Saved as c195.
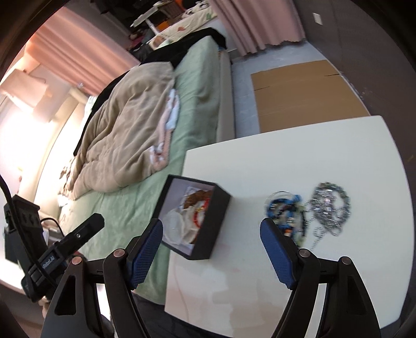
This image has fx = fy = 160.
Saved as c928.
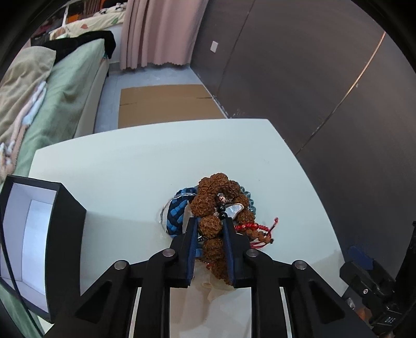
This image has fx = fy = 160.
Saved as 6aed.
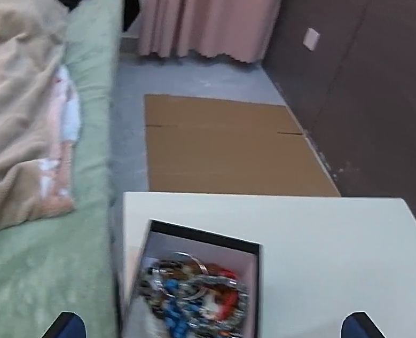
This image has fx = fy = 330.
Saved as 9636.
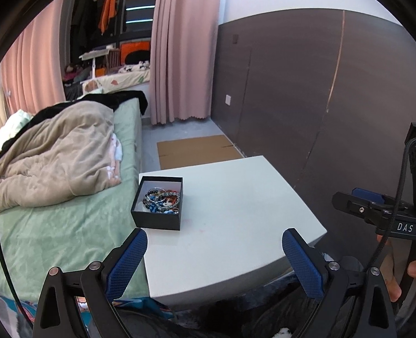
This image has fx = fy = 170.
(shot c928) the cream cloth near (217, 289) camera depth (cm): 13.0
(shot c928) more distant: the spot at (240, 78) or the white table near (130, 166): spot at (240, 78)
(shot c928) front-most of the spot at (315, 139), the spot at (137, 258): spot at (137, 258)
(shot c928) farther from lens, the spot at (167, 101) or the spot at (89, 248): spot at (167, 101)
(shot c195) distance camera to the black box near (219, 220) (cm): 24.4
